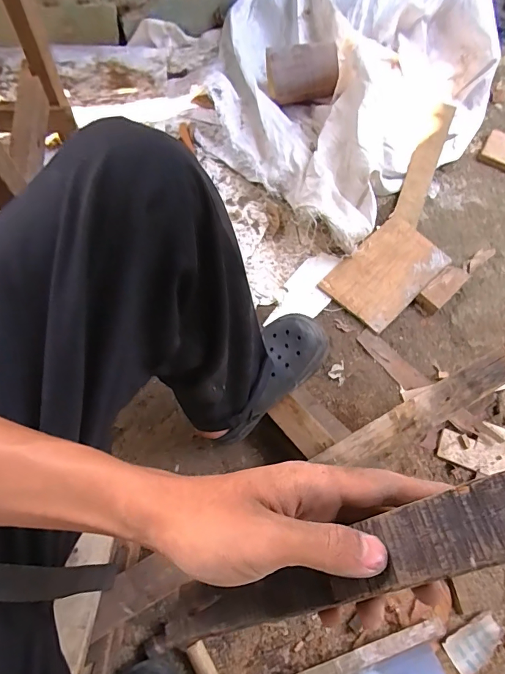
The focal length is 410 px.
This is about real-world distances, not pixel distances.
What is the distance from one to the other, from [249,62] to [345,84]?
293 mm

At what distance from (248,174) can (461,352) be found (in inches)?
25.63

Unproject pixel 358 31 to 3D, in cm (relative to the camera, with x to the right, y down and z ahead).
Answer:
(28.3, -79.7, 115.0)

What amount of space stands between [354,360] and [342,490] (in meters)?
0.67

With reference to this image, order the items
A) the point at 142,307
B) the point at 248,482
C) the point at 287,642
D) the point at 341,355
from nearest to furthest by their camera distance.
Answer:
the point at 248,482, the point at 142,307, the point at 287,642, the point at 341,355

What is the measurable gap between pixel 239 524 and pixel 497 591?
72.5cm

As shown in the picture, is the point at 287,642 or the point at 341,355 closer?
the point at 287,642

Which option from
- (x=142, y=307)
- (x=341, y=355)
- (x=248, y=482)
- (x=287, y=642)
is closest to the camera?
(x=248, y=482)

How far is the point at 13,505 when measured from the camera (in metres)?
0.24

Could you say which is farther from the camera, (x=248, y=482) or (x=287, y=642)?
(x=287, y=642)

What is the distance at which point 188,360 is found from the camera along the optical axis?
0.47m

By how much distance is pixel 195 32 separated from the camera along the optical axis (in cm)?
127.5

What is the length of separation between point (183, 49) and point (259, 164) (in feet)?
1.70

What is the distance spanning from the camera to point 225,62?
117.8 cm

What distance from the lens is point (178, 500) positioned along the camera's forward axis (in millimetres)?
209

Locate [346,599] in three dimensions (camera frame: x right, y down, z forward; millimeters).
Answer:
(47, 130, 192)

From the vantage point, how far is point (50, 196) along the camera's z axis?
0.32 m

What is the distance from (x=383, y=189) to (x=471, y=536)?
0.98 metres

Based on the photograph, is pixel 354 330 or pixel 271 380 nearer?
pixel 271 380

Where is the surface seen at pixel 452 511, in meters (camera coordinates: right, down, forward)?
(0.091, 0.079, 0.177)

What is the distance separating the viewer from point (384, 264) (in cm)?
93.2

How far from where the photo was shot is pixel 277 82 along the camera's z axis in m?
1.11

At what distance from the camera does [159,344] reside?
1.259ft
